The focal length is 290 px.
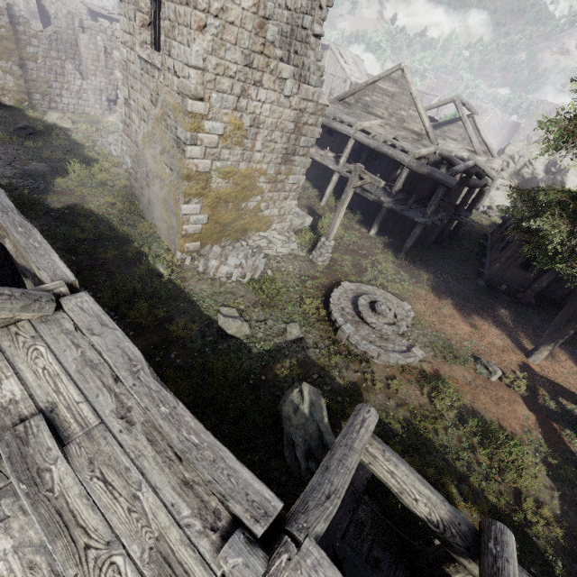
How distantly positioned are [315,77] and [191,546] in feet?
46.7

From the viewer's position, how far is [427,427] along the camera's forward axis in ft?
28.2

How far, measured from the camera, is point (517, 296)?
16500mm

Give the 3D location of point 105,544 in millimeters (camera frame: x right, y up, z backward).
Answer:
(-1673, -2351, -2645)

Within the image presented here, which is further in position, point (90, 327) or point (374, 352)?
point (374, 352)

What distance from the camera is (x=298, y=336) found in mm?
10000

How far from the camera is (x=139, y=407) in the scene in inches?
144

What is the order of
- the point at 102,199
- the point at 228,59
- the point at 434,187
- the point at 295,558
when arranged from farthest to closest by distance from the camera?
the point at 434,187
the point at 102,199
the point at 228,59
the point at 295,558

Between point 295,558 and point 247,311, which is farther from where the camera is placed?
point 247,311

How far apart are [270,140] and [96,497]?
11.5m

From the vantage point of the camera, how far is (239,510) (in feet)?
9.90

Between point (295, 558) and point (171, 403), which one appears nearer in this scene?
point (295, 558)

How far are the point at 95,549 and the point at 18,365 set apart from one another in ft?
8.02

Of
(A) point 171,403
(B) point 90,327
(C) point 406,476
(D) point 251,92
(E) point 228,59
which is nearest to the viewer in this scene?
(A) point 171,403

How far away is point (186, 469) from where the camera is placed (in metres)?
3.28

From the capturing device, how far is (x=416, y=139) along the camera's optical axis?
17312 mm

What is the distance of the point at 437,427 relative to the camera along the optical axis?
8570 millimetres

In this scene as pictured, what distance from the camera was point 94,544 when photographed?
103 inches

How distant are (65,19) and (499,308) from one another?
3781cm

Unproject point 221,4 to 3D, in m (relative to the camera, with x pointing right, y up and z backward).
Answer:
(-1.78, 7.50, -7.63)

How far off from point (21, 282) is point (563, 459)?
1680cm

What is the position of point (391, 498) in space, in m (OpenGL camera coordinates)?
(2.33, -4.73, -6.51)

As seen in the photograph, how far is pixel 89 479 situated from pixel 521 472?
34.7 feet
